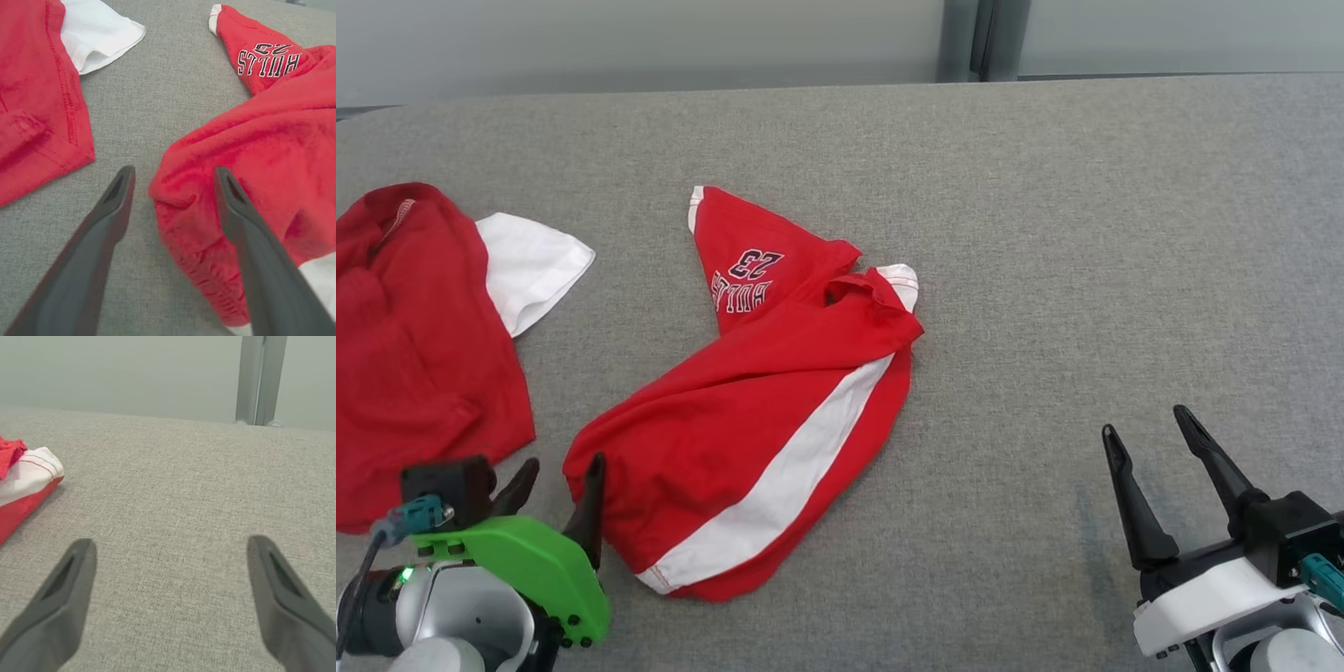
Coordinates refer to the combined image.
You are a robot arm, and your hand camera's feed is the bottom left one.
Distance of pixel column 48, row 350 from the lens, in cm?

~73.8 centimeters.

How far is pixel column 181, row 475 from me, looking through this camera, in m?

~0.305 meters.

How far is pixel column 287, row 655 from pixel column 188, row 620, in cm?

~11.7 centimeters.

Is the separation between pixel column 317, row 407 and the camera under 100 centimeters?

Yes.

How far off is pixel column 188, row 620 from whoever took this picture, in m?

~0.192 meters.

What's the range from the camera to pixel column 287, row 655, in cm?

~7.9 centimeters.

